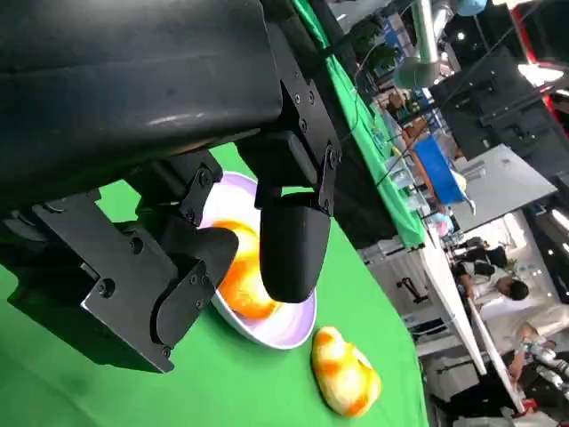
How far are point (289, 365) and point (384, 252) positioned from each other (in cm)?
108.2

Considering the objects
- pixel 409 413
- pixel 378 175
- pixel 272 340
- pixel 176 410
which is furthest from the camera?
pixel 378 175

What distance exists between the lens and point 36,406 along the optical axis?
0.172m

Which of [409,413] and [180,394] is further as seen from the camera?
[409,413]

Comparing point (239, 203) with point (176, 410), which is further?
point (239, 203)

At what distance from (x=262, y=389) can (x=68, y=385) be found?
175mm

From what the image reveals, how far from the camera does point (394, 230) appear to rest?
1310 mm

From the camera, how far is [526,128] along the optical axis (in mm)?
2583

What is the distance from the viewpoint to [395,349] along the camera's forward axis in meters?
0.701

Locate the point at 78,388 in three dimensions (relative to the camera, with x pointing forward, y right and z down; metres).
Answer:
(0.192, -0.117, 0.097)

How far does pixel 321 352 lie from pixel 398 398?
0.283 metres

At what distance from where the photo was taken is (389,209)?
1.260m

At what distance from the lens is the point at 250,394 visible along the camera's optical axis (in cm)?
30.2

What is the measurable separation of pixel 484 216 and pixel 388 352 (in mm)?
1188

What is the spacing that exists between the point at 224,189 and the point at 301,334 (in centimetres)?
18.7

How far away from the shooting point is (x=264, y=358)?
0.343 m

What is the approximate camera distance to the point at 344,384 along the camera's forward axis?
1.282ft

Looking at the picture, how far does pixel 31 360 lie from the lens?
7.08 inches

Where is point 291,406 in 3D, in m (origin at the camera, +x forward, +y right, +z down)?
(0.340, 0.002, 0.188)

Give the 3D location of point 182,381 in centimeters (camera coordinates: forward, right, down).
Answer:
(25.1, -7.7, 12.1)

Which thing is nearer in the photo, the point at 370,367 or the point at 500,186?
the point at 370,367

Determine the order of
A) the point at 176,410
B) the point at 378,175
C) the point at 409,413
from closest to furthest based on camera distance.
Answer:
the point at 176,410
the point at 409,413
the point at 378,175

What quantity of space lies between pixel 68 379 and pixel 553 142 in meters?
3.148
